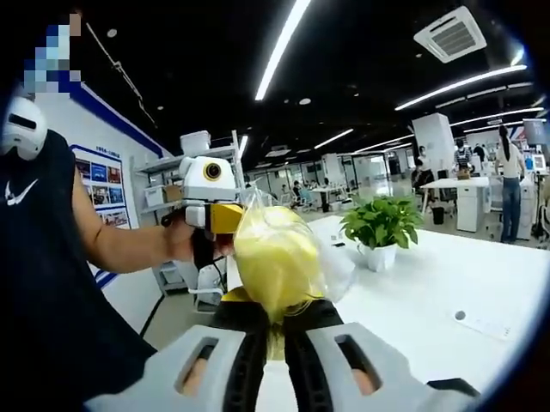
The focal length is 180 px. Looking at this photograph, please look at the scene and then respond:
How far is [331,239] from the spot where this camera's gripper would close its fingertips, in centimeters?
115.7

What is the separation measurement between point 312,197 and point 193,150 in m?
4.131

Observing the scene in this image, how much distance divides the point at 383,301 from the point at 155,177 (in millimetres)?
3483

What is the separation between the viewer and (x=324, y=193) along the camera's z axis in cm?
555.6

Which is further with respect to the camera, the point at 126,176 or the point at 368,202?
the point at 126,176

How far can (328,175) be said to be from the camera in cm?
552.3

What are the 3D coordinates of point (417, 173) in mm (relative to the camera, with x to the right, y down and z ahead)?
(3423, -709, 3398)

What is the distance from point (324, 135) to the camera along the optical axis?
5134mm

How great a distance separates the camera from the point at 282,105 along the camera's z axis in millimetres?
3182

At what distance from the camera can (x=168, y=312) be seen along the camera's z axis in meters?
1.661

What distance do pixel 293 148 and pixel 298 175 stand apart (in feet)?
3.024

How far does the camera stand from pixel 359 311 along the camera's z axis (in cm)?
46.4

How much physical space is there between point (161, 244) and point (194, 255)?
66mm

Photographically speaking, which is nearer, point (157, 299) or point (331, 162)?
point (157, 299)

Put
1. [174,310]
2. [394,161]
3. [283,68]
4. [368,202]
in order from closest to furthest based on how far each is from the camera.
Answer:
[368,202]
[174,310]
[283,68]
[394,161]

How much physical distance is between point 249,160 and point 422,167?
5.025 meters

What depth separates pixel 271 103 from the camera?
3.053 meters

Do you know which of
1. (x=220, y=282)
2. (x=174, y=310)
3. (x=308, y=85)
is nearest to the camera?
(x=220, y=282)

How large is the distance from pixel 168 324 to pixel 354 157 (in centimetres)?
614.0

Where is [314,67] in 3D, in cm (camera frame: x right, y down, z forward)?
(54.1, -195.6, 203.7)

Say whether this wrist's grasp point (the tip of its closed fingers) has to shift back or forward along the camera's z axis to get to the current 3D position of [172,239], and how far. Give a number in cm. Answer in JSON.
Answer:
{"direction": "forward", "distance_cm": 12.0}

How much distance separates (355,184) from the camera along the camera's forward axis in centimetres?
537.6

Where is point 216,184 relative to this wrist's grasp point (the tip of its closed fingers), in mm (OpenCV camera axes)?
(-94, -81, 114)

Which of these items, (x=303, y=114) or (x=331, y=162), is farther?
(x=331, y=162)

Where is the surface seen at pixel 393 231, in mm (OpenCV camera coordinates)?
(438, 107, 574)

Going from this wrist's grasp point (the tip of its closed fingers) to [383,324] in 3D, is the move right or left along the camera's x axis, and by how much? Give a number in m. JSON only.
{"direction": "right", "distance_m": 0.298}

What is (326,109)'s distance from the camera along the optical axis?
3546 mm
